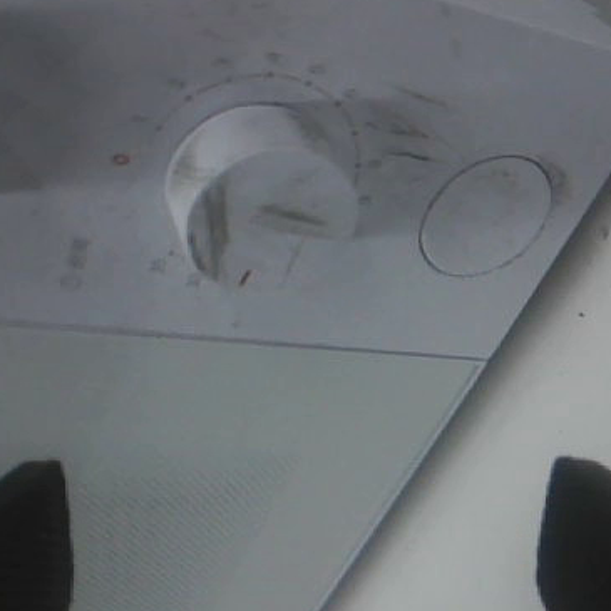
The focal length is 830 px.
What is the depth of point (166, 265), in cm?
18.7
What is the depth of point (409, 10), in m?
0.166
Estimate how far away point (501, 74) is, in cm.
18.2
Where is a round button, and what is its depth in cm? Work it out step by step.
Position in the image: (486, 220)
Edges: (427, 257), (547, 177)
Size in the image = √((547 − 427)² + (257 − 177)²) = 144 px
Actual size ≈ 3.5 cm
Distance = focal length × actual size ÷ size in the image = 830 × 3.5 ÷ 144 = 20.2 cm
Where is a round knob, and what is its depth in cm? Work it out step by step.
Position in the image: (258, 184)
Edges: (180, 235), (332, 154)
Size in the image = √((332 − 180)² + (235 − 154)²) = 172 px
Actual size ≈ 3.4 cm
Distance = focal length × actual size ÷ size in the image = 830 × 3.4 ÷ 172 = 16.4 cm
